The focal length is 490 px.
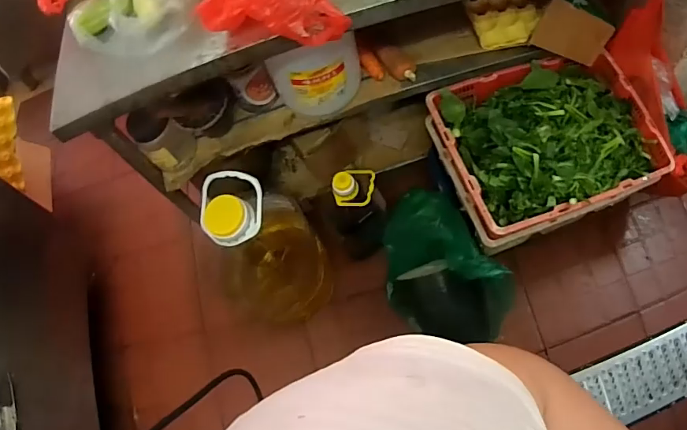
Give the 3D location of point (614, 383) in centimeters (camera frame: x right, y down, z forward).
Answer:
(72.7, 47.5, 112.3)

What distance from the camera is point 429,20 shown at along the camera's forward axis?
3.272ft

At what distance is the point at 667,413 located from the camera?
105.0cm

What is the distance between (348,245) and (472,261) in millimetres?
359

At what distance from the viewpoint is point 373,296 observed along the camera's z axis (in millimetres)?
1281

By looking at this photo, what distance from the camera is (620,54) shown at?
0.947 metres

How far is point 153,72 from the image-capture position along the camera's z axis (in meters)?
0.712

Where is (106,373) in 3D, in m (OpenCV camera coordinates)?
(-0.657, 0.435, 1.170)

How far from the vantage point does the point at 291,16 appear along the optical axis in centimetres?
61.8

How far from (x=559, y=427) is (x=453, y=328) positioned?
89.6cm

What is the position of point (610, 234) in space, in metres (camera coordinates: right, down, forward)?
(0.779, 0.064, 1.275)

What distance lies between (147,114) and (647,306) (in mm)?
1332

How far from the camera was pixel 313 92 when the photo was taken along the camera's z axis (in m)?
0.914

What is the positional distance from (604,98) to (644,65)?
0.124 metres

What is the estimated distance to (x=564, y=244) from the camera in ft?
4.192

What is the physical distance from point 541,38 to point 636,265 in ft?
2.467

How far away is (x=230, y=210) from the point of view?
37.11 inches
